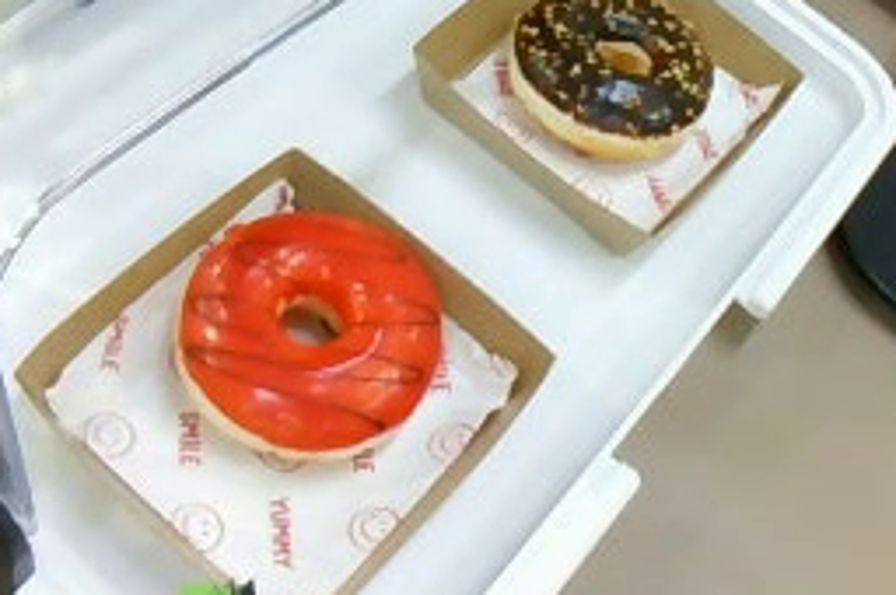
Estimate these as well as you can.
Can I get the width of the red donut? ~3.6 inches
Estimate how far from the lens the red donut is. ~17.4 inches
